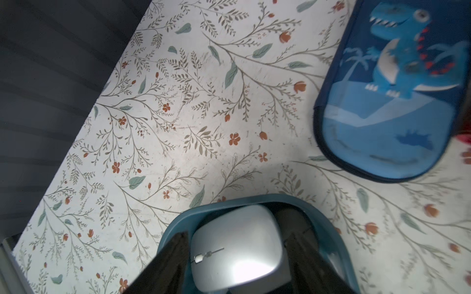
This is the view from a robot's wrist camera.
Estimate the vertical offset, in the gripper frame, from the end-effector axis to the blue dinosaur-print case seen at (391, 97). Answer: Go 2.3 in up.
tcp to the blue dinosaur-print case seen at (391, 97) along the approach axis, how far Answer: About 3.6 in along the axis.
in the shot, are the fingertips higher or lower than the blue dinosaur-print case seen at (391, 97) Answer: In the shot, the fingertips appear lower than the blue dinosaur-print case seen at (391, 97).
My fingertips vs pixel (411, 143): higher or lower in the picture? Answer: In the picture, the fingertips appear lower than pixel (411, 143).
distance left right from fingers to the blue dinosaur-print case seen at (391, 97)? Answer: About 5.6 in right, I think.
